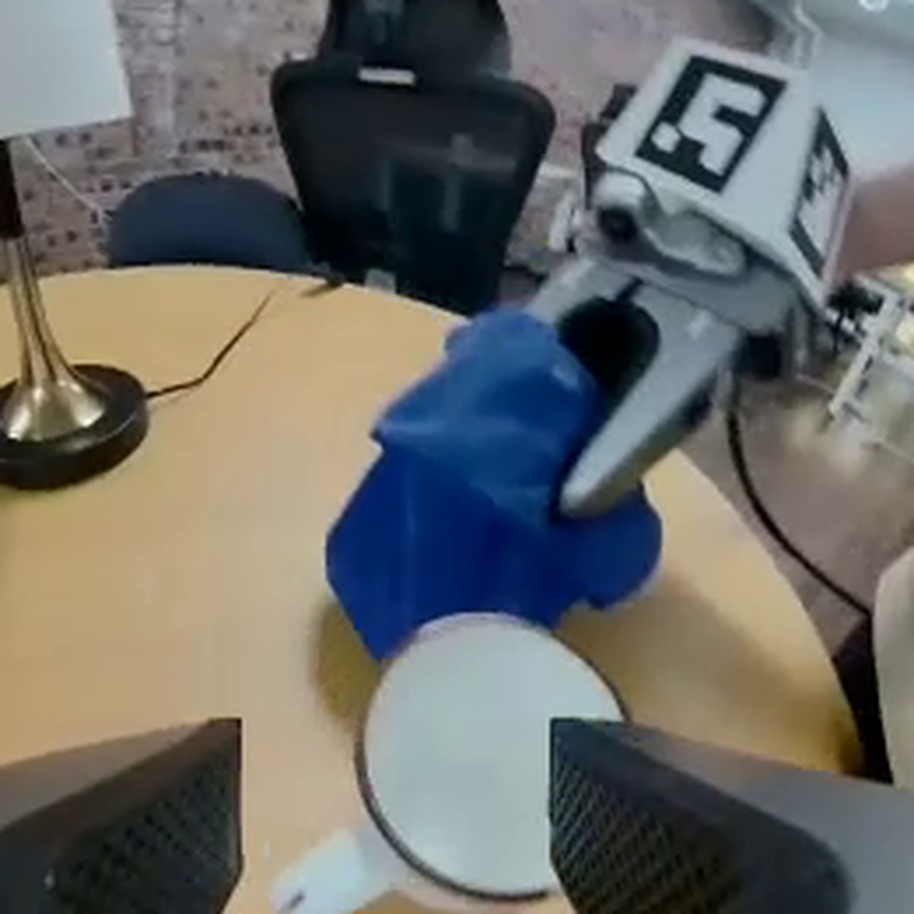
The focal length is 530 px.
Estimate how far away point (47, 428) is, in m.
0.31
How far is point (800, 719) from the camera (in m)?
0.23
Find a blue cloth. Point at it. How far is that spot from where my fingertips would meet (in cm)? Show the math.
Where the fingertips would meet: pixel (424, 724), depth ≈ 11.0 cm
Blue cloth: pixel (446, 530), depth ≈ 20.0 cm
Forward = object depth - fingertip depth = 20.0 - 11.0 = 9.0 cm
Right of the fingertips ≈ 1.4 cm
Down from the fingertips ≈ -3.4 cm
Distance = √(forward² + right² + down²) = √(9.0² + 1.4² + (-3.4)²) = 9.7 cm
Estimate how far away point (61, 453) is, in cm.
30.3
